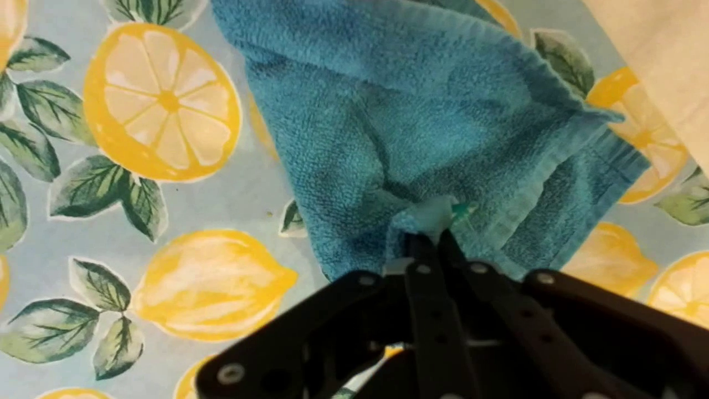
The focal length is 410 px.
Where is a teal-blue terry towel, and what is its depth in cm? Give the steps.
Position in the image: (443, 139)
Endpoints: (273, 140), (623, 140)
Span in pixels = 623 - 273 = 350 px
Physical span ≈ 18.9 cm
Distance from the camera = focal length × physical span / span in pixels = 410 × 18.9 / 350 = 22.1 cm
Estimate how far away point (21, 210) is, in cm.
21.4
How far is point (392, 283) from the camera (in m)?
0.128
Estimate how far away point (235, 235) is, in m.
0.224
